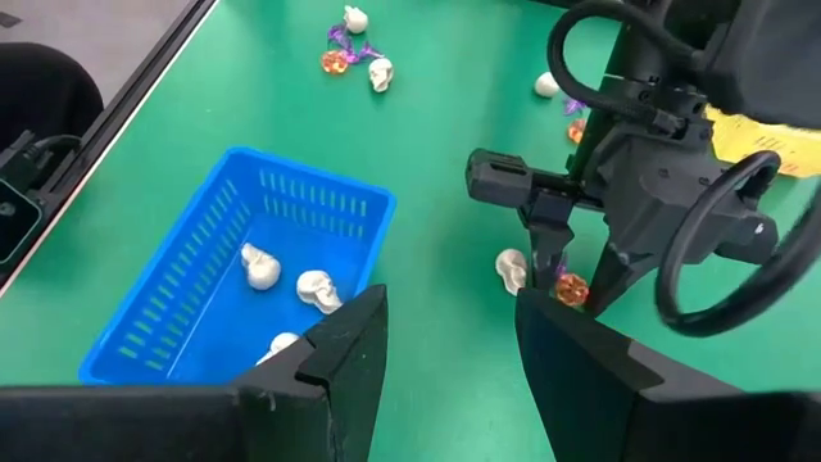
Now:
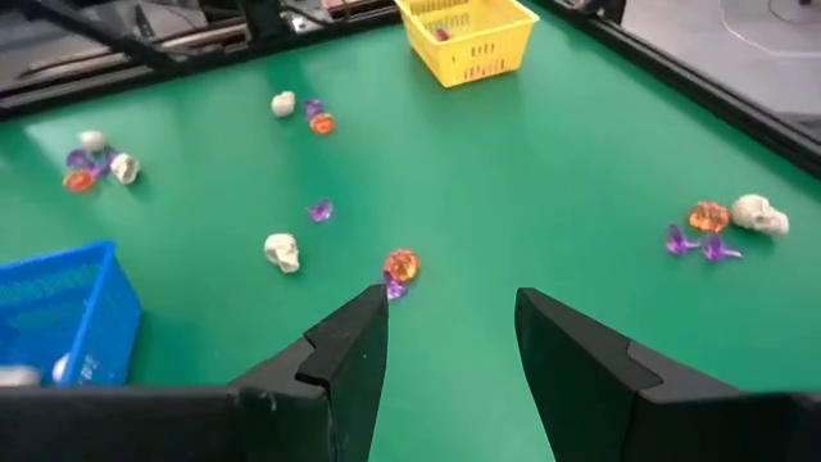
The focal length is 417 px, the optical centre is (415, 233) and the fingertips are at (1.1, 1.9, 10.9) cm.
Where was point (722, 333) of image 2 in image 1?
out of view
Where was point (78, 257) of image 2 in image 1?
[364, 191]
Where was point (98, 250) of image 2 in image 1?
[382, 196]
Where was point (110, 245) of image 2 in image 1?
[390, 195]
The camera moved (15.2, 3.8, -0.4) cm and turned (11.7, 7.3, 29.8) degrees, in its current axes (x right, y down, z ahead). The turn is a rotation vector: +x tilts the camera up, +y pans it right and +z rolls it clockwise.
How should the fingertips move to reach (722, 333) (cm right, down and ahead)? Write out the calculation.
Same point in image 1: out of view, so can't triangulate
Estimated depth: about 24.3 cm
Right of the camera: about 18.2 cm
Down from the camera: about 5.9 cm
From the fingertips = (right, down, depth) - fingertips = (18.2, 5.9, 24.3) - (1.1, 1.9, 10.9) = (17.1, 4.0, 13.4) cm
Would the fingertips close on that exact spot? no
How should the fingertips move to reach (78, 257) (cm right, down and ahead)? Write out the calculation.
Same point in image 1: (364, 191)
Lens distortion: small
Corrected for the turn = (364, 191) rotated by (-11.7, -7.3, -29.8) degrees = (318, 319)
Shift in x = 318 - 78 = 240 px
Pixels from centre = 318 - 415 = -97 px
Depth = (focal length * move right - pixels from centre * move ahead) / shift = (417 * 15.2 - (-97) * (-0.4)) / 240 = (6338.4 - 38.8) / 240 = 6299.6 / 240 = 26.2 cm
Right of the camera: about -21.5 cm
Down from the camera: about 1.5 cm
From the fingertips = (right, down, depth) - fingertips = (-21.5, 1.5, 26.2) - (1.1, 1.9, 10.9) = (-22.6, -0.4, 15.3) cm
Would the fingertips close on that exact spot? no
